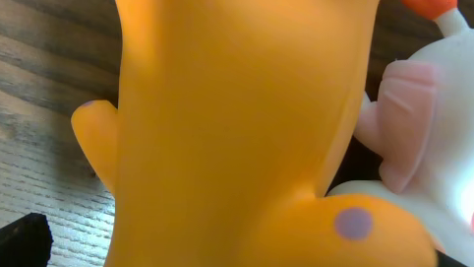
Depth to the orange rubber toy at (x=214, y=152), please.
It's about 0.07 meters away.
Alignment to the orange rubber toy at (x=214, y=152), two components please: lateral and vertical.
That's 0.01 meters to the right and 0.03 meters up.
